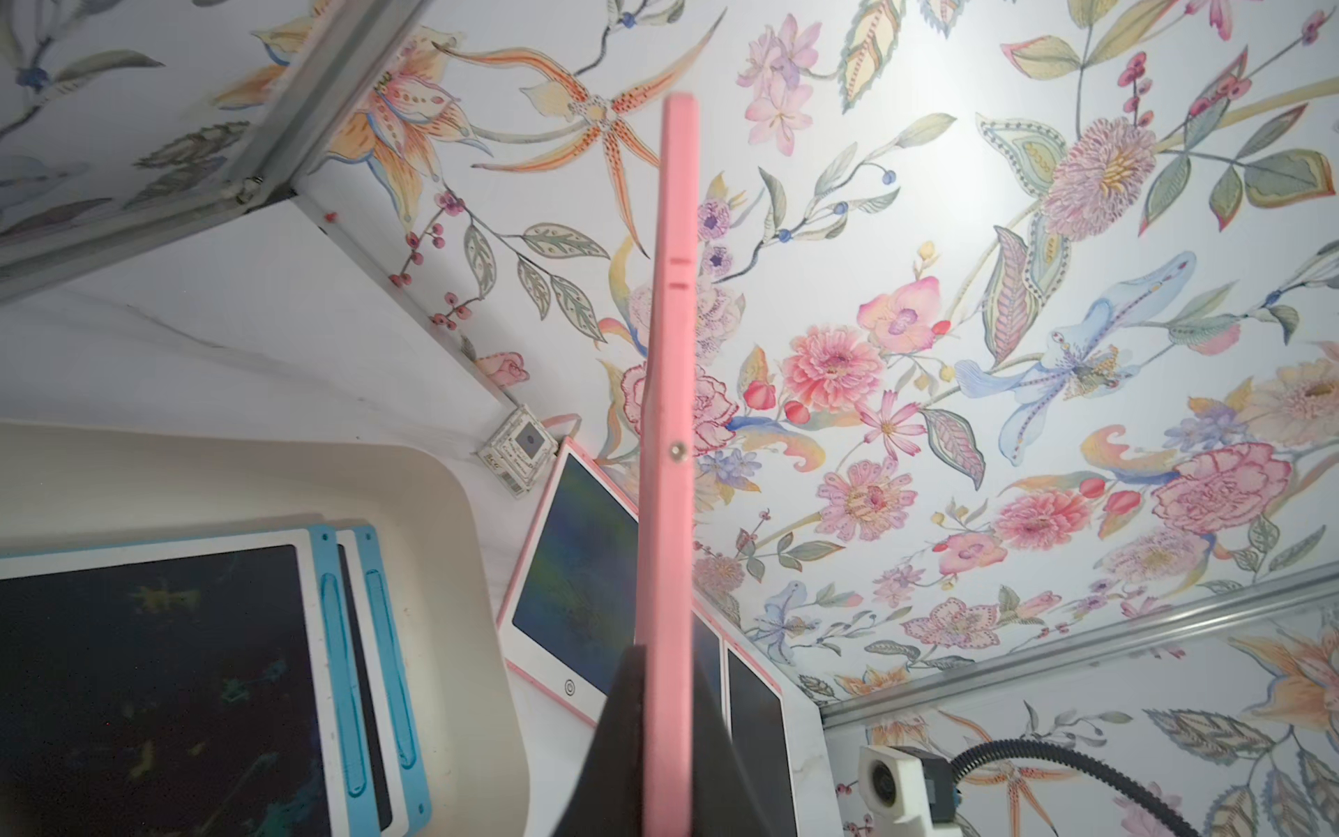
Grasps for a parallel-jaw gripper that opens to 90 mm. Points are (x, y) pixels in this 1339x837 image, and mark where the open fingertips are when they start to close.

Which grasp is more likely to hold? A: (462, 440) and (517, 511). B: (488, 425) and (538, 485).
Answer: B

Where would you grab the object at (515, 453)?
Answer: [[491, 421], [542, 478]]

